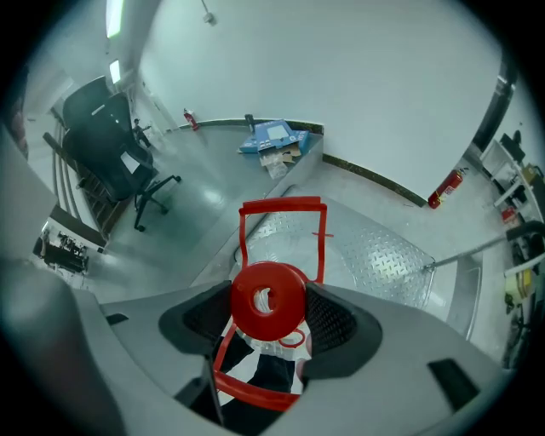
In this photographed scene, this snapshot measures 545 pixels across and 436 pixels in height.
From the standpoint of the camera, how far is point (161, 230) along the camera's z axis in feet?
2.702

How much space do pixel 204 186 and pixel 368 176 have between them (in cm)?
138.8

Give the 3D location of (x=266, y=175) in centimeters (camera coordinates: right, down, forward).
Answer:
(-4.2, -29.3, 82.9)

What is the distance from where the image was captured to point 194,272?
23.86 inches

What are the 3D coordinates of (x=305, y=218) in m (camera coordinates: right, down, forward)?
(0.191, -0.009, 0.735)

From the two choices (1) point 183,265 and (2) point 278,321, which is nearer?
(2) point 278,321

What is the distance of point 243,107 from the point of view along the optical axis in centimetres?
114.6

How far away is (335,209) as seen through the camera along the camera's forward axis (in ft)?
2.365

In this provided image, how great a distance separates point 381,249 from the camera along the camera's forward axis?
547 millimetres

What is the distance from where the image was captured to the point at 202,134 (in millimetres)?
1648

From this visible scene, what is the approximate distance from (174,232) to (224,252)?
17.40 inches

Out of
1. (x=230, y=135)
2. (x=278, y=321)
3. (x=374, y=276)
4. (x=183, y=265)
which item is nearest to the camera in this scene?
(x=278, y=321)

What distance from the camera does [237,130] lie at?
4.475 feet

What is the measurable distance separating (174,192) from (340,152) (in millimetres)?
1553

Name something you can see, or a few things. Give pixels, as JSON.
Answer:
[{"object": "red cap", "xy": [267, 296]}]

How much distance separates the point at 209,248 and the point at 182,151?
1.734 m

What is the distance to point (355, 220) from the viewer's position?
0.659m

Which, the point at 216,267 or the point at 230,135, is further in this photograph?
the point at 230,135
